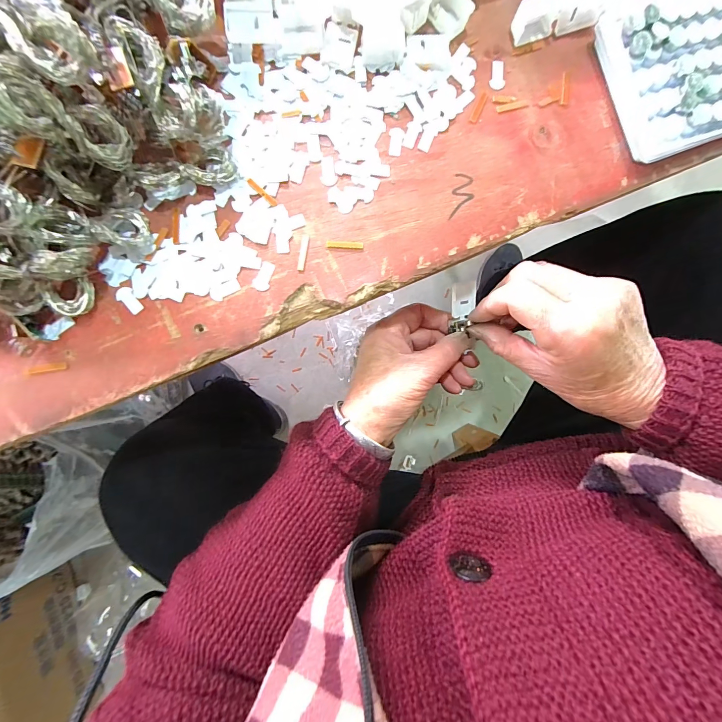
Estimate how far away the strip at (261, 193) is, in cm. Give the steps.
Edge pixels: (247, 178), (276, 205)
Actual span ≈ 2.4 cm
Span in pixels = sqrt((276 - 247)^2 + (205 - 178)^2) = 40 px
Focal length ≈ 330 px
Distance = focal length * actual span / span in pixels = 330 * 2.4 / 40 = 19.8 cm
